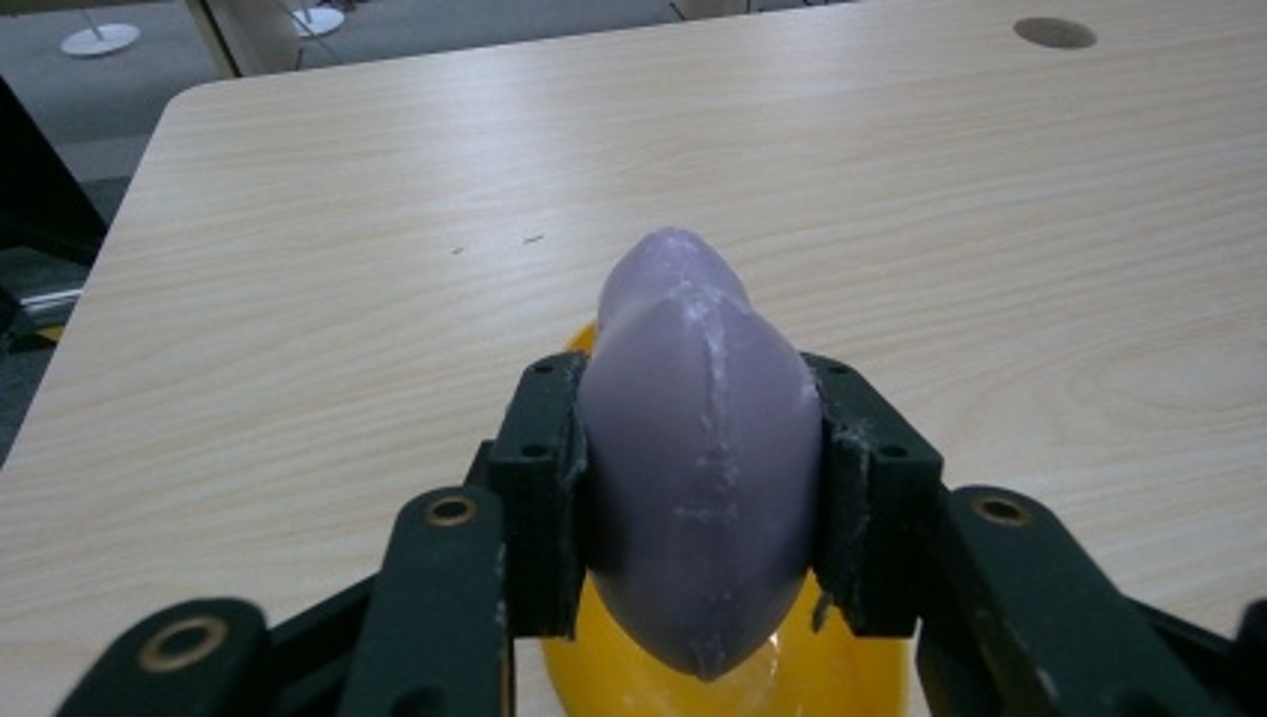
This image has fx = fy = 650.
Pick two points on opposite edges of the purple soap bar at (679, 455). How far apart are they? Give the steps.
Real size ≈ 2.8 cm
Edge pixels: (593, 455), (817, 455)
Size in the image = 817 - 593 = 224 px
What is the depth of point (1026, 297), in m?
0.264
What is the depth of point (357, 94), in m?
0.375
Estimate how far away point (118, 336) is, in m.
0.248
